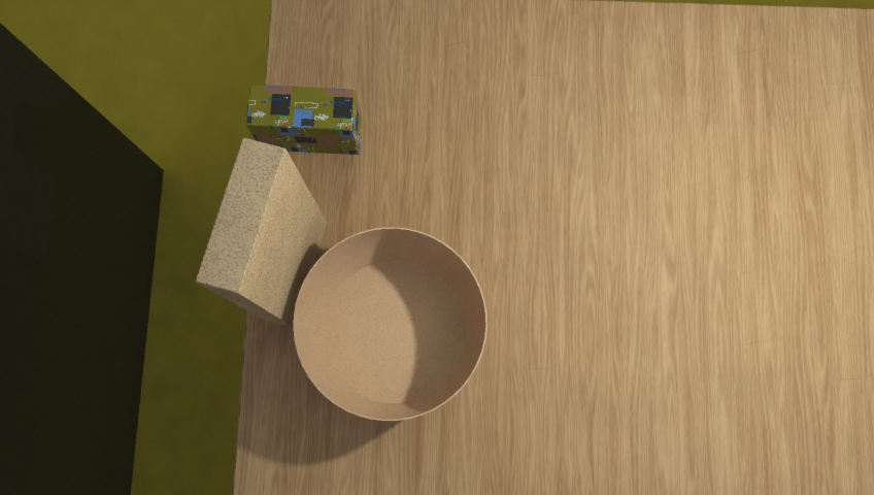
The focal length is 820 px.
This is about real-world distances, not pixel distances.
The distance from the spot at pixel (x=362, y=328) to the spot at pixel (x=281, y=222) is 193 millimetres.
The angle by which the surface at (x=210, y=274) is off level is 0 degrees.
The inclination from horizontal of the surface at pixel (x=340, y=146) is 90 degrees.
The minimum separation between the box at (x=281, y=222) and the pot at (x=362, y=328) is 11 millimetres.
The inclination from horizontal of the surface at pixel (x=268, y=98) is 0 degrees.
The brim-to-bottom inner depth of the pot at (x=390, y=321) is 80 millimetres.
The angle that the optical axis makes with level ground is 78 degrees.
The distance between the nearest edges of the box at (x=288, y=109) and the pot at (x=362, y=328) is 102 millimetres.
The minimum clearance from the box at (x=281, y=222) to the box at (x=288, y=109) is 67 millimetres.
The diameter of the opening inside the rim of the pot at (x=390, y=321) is 171 millimetres.
